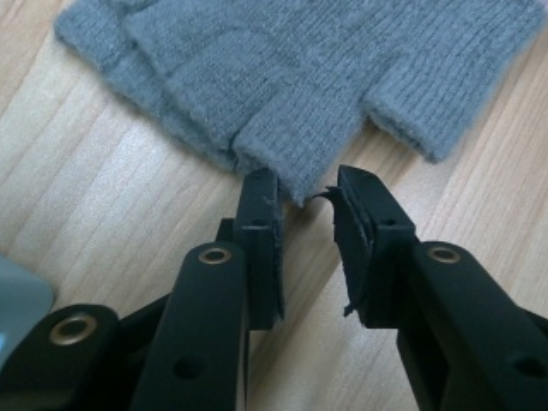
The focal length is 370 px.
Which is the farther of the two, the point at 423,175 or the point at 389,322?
the point at 423,175

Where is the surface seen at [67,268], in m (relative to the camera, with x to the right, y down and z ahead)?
(-0.057, 0.017, 0.103)

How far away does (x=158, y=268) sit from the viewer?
4.14 inches

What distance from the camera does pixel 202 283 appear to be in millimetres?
66

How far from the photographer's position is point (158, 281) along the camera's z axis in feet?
0.342

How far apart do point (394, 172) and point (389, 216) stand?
0.045 meters

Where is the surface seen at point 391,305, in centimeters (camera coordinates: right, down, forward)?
(2.5, 2.2, 7.9)

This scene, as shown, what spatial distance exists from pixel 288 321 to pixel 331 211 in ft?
0.113

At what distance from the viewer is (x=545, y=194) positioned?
121 mm

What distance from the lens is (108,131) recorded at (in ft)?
0.370

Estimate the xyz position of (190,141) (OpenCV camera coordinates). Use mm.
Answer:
(-24, -19, 110)

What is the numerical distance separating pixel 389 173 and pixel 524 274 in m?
0.053

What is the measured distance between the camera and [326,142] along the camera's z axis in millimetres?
109

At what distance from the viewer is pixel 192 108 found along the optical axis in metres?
0.108

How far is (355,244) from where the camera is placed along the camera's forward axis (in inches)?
3.30

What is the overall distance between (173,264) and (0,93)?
74 mm

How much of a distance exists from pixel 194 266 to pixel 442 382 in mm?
48

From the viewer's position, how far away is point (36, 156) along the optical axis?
0.358 feet

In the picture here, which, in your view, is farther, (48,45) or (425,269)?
(48,45)

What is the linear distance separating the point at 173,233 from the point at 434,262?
7.0cm

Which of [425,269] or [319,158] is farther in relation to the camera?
[319,158]
